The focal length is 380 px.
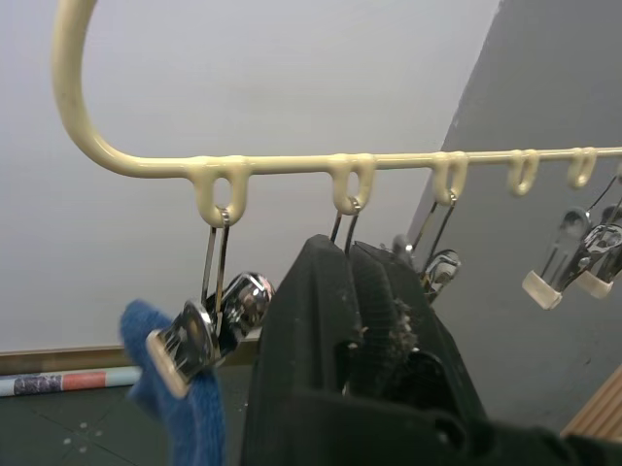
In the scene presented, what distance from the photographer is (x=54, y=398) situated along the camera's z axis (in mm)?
849

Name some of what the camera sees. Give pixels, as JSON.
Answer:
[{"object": "end clip", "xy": [184, 340]}]

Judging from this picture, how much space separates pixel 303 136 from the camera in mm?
754

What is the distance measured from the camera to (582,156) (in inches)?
7.21

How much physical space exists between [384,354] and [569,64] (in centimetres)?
76.4

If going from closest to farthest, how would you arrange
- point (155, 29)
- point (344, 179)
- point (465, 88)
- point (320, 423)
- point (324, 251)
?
point (320, 423), point (324, 251), point (344, 179), point (155, 29), point (465, 88)

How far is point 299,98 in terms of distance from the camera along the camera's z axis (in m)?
0.71

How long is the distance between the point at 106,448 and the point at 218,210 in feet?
2.87

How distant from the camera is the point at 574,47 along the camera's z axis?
62.1 cm

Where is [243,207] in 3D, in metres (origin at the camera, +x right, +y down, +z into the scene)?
(-0.020, -0.007, 0.115)

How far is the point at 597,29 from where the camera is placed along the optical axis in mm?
587

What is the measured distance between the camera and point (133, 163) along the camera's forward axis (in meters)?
0.10

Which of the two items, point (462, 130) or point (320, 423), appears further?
point (462, 130)

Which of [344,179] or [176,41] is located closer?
[344,179]

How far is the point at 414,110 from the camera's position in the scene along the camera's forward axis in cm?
80.4

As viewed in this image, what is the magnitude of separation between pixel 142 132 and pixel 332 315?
67.9cm

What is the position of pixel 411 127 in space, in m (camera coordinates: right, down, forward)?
(0.213, -0.224, 0.821)
